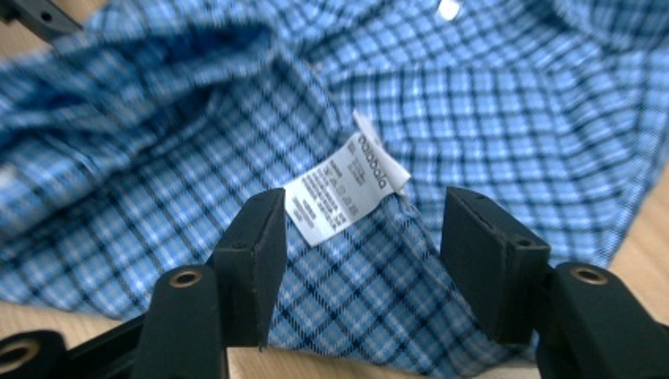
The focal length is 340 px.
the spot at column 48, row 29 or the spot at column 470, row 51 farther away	the spot at column 470, row 51
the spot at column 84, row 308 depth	110 millimetres
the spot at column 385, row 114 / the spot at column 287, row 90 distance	45 millimetres
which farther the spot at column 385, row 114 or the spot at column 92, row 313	the spot at column 385, row 114
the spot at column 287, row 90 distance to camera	145 millimetres
